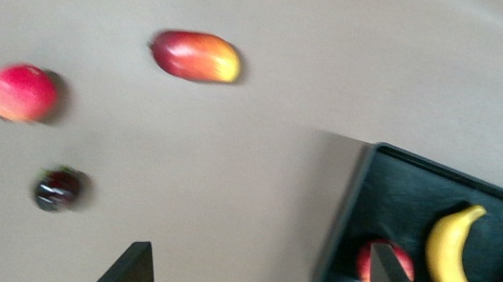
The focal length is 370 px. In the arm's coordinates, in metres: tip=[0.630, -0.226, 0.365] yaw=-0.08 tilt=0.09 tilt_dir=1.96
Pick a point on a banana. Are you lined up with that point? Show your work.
Banana: at (452, 258)
Spot straight below the gripper: (288, 164)
Error right in the picture ≈ 0.218 m
Error up in the picture ≈ -0.123 m
Picture right, in the arm's axes = (cos(yaw), sin(yaw)) = (cos(-0.08), sin(-0.08)) = (0.997, -0.080)
Picture up, in the arm's axes = (-sin(yaw), cos(yaw)) = (0.080, 0.997)
Move = error right × picture right + error up × picture up = 0.218 × (0.997, -0.080) + (-0.123) × (0.080, 0.997) = (0.208, -0.140) m
Goal = tip + move = (0.630, -0.226) + (0.208, -0.140) = (0.838, -0.366) m
Distance to move = √(0.208² + (-0.140)²) = 0.251 m
Lined up (within 0.02 m)? 0.251 ≥ 0.02, so no
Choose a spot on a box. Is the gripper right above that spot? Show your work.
Box: at (344, 267)
Spot straight below the gripper: (288, 164)
Error right in the picture ≈ 0.078 m
Error up in the picture ≈ -0.151 m
Picture right, in the arm's axes = (cos(yaw), sin(yaw)) = (cos(-0.08), sin(-0.08)) = (0.997, -0.080)
Picture up, in the arm's axes = (-sin(yaw), cos(yaw)) = (0.080, 0.997)
Move = error right × picture right + error up × picture up = 0.078 × (0.997, -0.080) + (-0.151) × (0.080, 0.997) = (0.066, -0.157) m
Goal = tip + move = (0.630, -0.226) + (0.066, -0.157) = (0.696, -0.383) m
Distance to move = √(0.066² + (-0.157)²) = 0.170 m
Lined up (within 0.02 m)? 0.170 ≥ 0.02, so no
